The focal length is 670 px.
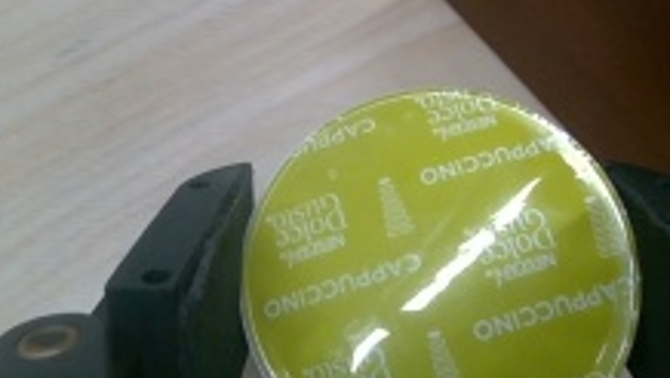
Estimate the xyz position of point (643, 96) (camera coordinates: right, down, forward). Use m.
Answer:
(0.056, -0.017, 0.117)

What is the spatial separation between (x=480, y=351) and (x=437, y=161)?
0.02 meters

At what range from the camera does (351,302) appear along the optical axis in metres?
0.08

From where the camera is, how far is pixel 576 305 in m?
0.08

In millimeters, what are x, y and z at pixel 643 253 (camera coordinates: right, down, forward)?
(38, 8, 81)

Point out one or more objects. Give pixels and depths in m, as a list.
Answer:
- yellow-green coffee capsule (444,278): 0.076 m

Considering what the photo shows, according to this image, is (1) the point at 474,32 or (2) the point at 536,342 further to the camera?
(1) the point at 474,32

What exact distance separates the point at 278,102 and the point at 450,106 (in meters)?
0.06

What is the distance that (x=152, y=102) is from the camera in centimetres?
13.8

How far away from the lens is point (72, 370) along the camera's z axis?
63 mm

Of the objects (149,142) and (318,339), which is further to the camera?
(149,142)

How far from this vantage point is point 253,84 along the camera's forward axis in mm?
142

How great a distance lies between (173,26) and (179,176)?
0.114 feet

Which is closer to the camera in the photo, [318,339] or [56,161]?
[318,339]

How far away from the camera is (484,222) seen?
0.08 m

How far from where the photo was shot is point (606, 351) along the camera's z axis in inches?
2.96

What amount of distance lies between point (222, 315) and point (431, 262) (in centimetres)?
2.5

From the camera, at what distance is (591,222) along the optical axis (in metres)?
0.08
